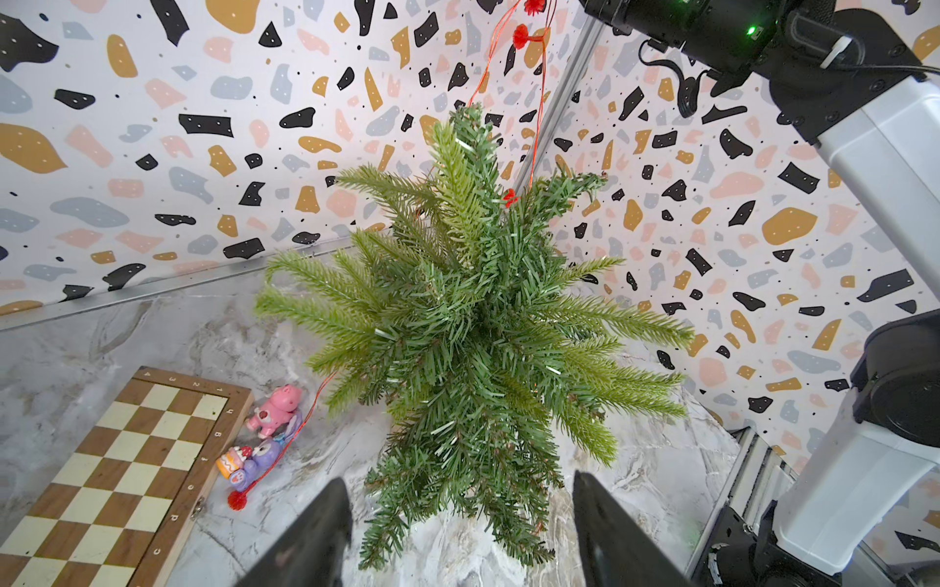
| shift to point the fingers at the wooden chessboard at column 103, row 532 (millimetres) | 324 to the left / 215 down |
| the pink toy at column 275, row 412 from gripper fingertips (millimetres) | 388 |
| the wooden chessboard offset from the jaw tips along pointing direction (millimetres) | 115 |
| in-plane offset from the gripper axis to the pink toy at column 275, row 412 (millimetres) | 228 to the left / 201 down |
